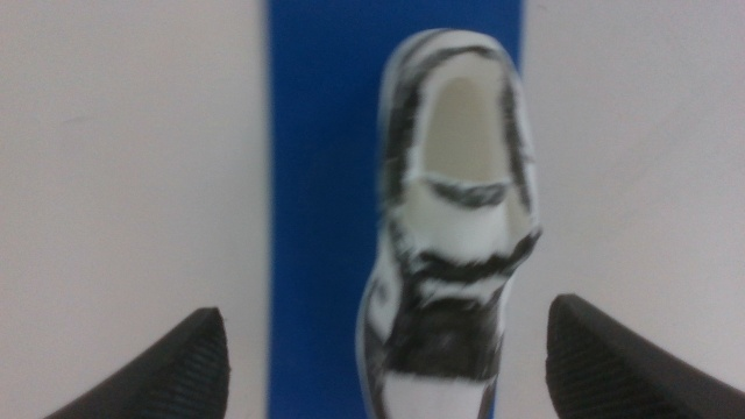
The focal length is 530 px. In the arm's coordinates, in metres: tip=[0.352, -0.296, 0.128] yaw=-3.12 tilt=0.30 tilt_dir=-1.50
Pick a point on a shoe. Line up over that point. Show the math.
Shoe: at (453, 243)
Where the gripper would land: (388, 304)
Gap right in the picture ≈ 0.018 m
Gap up in the picture ≈ 0.019 m
Picture right, in the arm's axes = (cos(yaw), sin(yaw)) = (cos(-3.12), sin(-3.12)) = (-1.000, -0.022)
Picture up, in the arm's axes = (-sin(yaw), cos(yaw)) = (0.022, -1.000)
Move = gap right × picture right + gap up × picture up = 0.018 × (-1.000, -0.022) + 0.019 × (0.022, -1.000) = (-0.018, -0.019) m
Target = tip + move = (0.352, -0.296) + (-0.018, -0.019) = (0.334, -0.315) m
Distance to move = √((-0.018)² + (-0.019)²) = 0.026 m
Lined up to begin with (within 0.02 m)? 0.026 ≥ 0.02, so no
